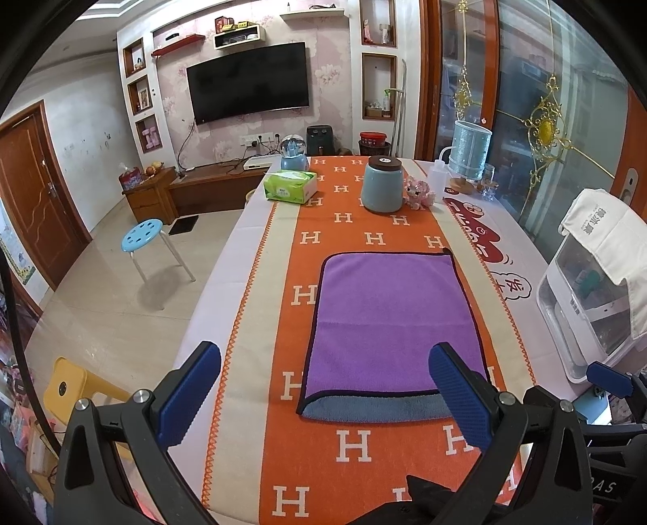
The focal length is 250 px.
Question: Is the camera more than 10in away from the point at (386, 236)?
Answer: yes

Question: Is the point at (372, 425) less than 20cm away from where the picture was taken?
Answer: no

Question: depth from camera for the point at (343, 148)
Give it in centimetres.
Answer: The point at (343, 148) sits about 210.7cm away.

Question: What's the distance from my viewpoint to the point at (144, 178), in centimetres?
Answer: That's 190.8cm.

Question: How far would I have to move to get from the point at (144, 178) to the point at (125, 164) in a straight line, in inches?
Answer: My estimate is 27.2in.

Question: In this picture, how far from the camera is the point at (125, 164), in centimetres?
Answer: Approximately 207.9cm.

